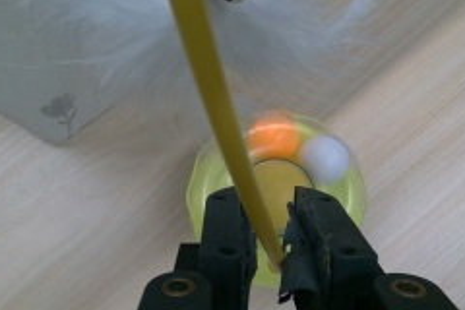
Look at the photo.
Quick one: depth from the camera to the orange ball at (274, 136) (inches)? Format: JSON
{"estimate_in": 7.4}
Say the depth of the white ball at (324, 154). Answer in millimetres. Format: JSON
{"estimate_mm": 186}
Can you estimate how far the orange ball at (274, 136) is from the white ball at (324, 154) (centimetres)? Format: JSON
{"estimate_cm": 2.4}
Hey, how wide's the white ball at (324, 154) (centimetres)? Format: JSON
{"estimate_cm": 2.0}
